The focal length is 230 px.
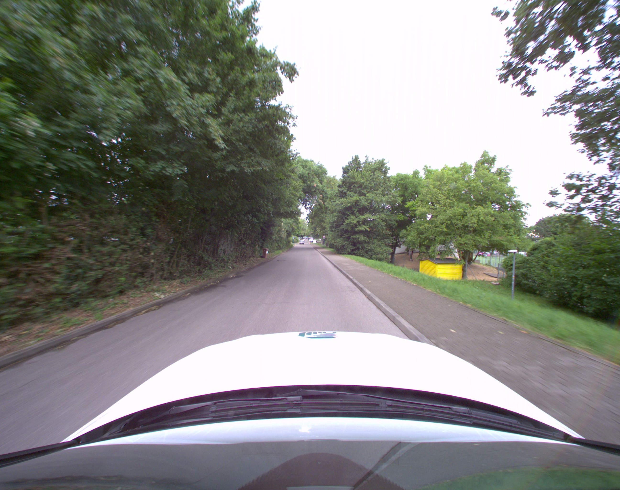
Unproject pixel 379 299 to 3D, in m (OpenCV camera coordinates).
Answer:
(1.65, 1.39, 5.82)

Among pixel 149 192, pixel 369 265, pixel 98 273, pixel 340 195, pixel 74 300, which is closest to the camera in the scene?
pixel 74 300

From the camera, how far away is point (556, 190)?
8465 millimetres

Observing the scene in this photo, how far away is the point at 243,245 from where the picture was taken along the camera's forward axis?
51.3 ft

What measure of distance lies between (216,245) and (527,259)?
24.3 m

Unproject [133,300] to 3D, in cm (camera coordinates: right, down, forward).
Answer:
(-443, 138, 568)

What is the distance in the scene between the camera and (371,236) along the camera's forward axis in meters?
26.9

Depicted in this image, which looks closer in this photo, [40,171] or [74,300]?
[40,171]

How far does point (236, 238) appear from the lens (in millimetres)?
13299

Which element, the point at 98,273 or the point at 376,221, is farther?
the point at 376,221

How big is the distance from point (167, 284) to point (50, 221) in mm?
3345

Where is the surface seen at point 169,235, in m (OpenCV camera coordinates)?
(-4.76, -0.25, 7.63)

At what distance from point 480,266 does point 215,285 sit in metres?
36.2

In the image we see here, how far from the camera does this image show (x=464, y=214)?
88.9 feet

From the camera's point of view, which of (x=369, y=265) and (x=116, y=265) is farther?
(x=369, y=265)

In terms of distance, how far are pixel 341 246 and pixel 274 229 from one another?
8.57m

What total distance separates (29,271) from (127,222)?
2126 millimetres

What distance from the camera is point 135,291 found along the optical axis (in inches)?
244

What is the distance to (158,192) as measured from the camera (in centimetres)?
643

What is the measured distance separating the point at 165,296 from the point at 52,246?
2568mm

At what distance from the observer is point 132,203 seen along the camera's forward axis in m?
6.90

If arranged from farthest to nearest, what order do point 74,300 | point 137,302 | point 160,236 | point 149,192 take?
point 160,236, point 149,192, point 137,302, point 74,300

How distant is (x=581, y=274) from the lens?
44.4 ft
